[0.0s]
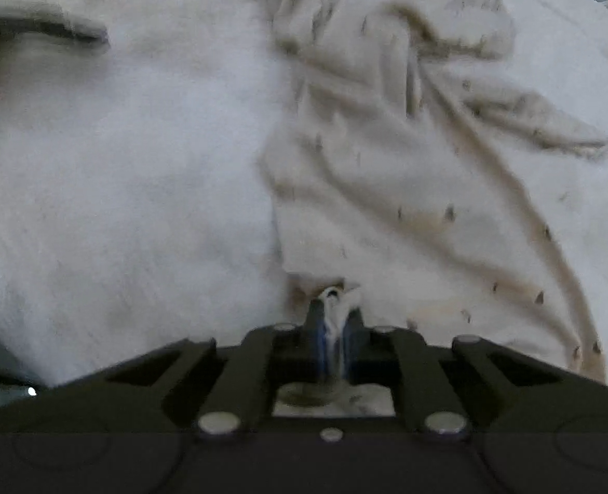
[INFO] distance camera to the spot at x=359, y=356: 94 millimetres
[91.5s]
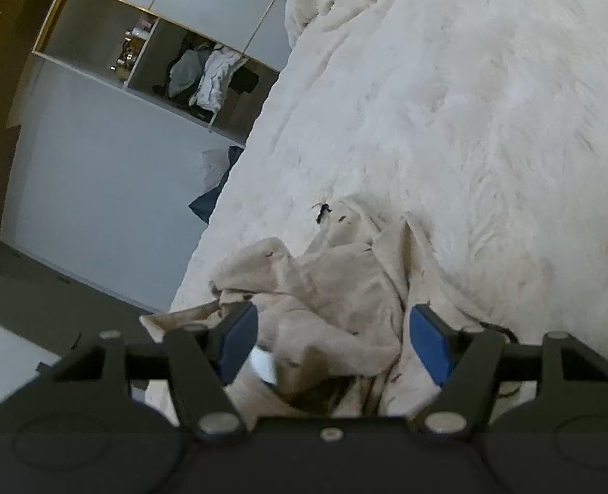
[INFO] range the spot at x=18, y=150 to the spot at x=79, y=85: 793 millimetres
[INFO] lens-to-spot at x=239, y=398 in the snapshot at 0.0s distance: 66 millimetres
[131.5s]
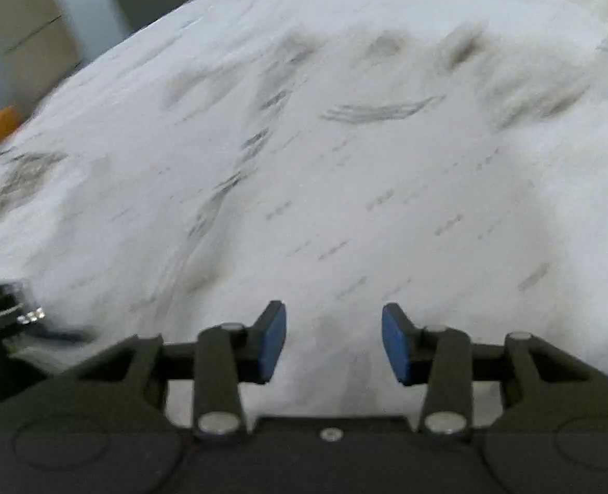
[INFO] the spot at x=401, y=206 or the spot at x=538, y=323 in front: The spot at x=538, y=323
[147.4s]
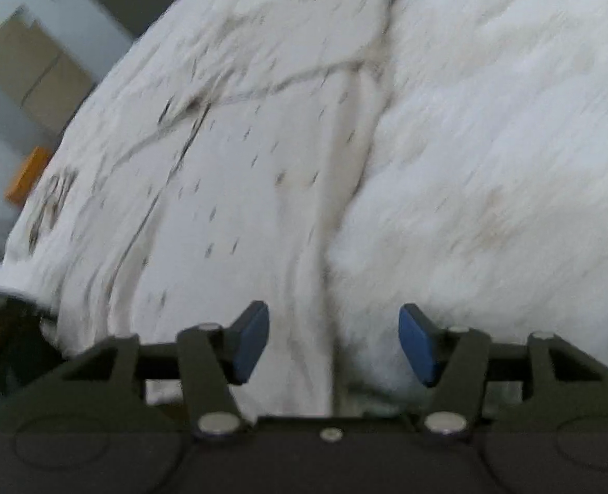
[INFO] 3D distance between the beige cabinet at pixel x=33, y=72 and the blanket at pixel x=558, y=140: 2013 millimetres
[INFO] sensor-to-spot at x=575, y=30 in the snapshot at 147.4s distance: 198 millimetres
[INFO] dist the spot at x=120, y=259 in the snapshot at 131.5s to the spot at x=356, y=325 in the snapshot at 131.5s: 248 millimetres
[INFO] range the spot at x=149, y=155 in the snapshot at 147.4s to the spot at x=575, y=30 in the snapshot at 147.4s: 518 millimetres
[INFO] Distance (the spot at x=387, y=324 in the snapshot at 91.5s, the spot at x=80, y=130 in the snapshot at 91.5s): 2934 millimetres
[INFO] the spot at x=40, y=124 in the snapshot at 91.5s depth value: 2340 millimetres
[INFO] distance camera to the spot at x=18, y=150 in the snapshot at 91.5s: 2402 millimetres
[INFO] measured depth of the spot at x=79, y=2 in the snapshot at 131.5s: 1684 millimetres
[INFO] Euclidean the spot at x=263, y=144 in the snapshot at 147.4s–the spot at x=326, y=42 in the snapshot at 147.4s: 146 millimetres
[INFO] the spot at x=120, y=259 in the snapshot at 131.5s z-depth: 359 millimetres
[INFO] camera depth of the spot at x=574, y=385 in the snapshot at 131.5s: 58 millimetres
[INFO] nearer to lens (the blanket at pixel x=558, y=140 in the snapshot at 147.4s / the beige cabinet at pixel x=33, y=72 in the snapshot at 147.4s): The blanket
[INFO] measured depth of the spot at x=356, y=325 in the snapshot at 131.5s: 245 millimetres
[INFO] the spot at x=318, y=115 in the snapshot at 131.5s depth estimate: 425 millimetres
